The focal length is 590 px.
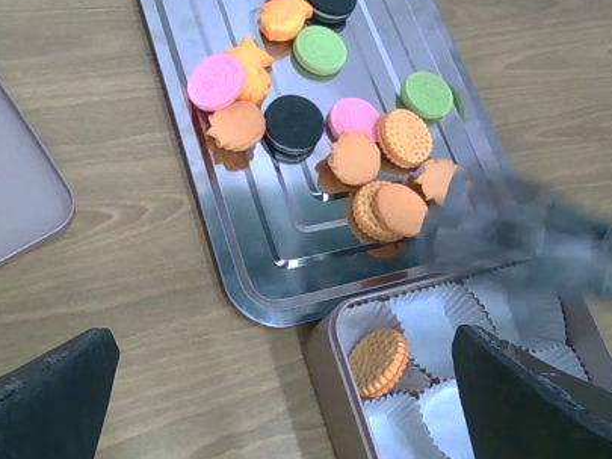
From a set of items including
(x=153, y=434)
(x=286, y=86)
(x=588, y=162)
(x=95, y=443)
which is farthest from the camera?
(x=588, y=162)

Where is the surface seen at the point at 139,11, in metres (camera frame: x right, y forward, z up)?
(-0.128, 0.460, 0.167)

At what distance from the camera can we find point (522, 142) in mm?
524

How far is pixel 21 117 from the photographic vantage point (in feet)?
1.277

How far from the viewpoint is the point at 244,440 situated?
35.5cm

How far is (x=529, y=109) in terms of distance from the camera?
0.543m

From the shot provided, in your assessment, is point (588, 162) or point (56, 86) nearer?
point (56, 86)

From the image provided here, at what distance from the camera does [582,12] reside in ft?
2.037

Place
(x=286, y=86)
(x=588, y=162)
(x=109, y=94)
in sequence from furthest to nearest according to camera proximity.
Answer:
(x=588, y=162) > (x=286, y=86) > (x=109, y=94)

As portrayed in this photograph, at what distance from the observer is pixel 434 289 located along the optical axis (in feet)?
1.340

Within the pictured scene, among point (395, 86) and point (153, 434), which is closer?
point (153, 434)

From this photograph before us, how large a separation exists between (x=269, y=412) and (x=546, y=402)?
29.0cm

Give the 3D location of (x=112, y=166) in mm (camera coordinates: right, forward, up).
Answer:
(-132, 403, 42)

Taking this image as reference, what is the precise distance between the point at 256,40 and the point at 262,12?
2.3 cm

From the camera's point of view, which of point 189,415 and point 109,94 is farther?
point 109,94

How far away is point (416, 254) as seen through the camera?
445 mm

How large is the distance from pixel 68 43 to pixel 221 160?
140mm

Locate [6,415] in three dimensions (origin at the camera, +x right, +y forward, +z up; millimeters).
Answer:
(-48, 90, -30)

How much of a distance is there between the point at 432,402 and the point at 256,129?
224mm

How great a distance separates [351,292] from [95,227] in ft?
0.583

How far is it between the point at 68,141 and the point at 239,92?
124 mm

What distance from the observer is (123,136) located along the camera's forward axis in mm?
414

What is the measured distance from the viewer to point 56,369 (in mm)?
111
